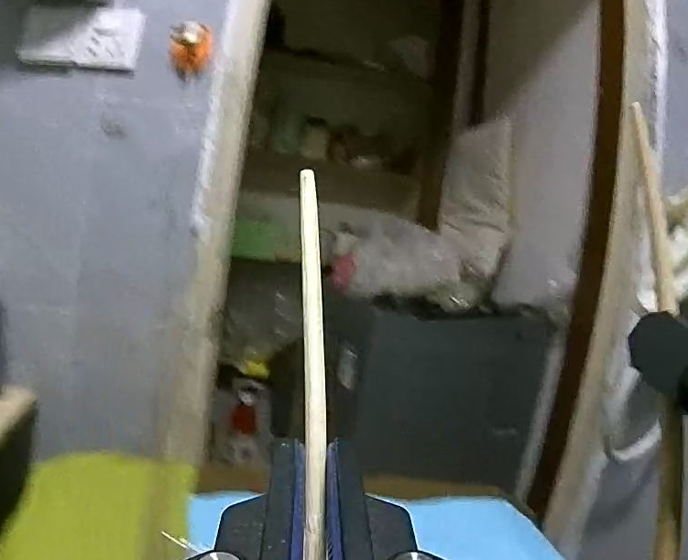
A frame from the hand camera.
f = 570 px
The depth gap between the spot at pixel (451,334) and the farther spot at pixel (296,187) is 0.8 m.
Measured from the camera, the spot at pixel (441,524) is 0.5 m away.
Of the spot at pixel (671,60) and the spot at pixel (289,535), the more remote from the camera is the spot at pixel (671,60).
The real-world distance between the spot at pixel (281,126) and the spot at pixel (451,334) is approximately 1.1 m.
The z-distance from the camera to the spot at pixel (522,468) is 1.3 m.
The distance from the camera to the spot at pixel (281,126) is 2.0 m.
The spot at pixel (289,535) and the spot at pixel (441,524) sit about 0.5 m from each other.
